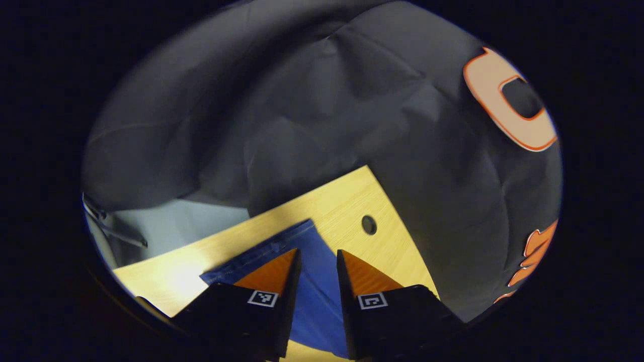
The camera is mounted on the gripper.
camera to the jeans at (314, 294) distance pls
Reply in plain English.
The depth at the jeans at (314, 294) is 22.7cm.

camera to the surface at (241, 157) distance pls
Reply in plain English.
The depth at the surface at (241, 157) is 61.6cm.

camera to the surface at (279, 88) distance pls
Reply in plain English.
The depth at the surface at (279, 88) is 37.9cm.

